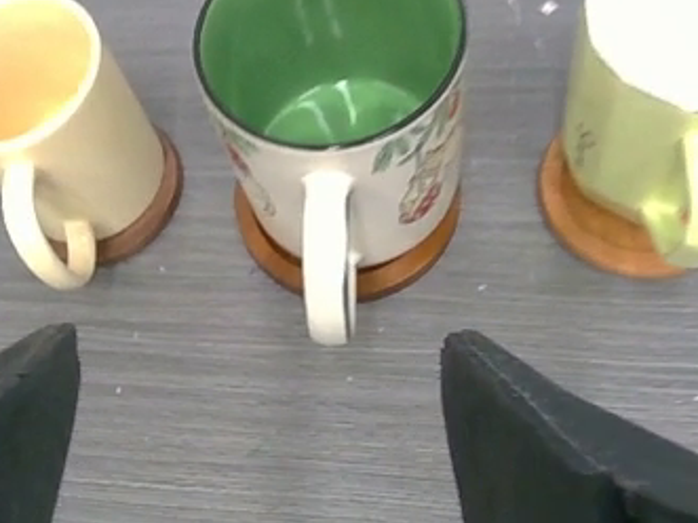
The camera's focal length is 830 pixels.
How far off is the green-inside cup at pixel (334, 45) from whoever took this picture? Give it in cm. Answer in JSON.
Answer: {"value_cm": 36.5}
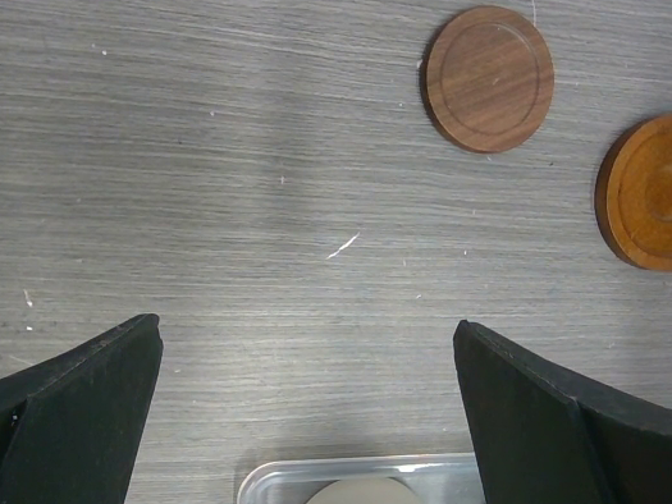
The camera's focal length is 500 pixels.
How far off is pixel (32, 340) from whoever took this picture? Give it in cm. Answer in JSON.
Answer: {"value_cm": 27.9}
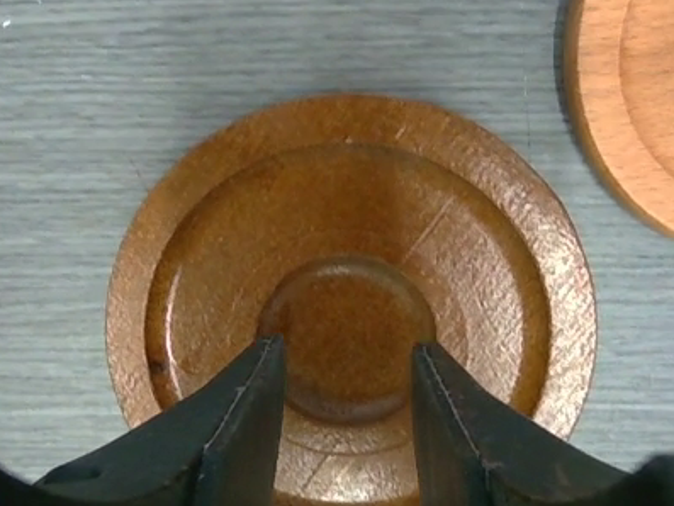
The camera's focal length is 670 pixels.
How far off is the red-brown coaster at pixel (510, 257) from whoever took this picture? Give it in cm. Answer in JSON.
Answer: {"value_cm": 14.2}
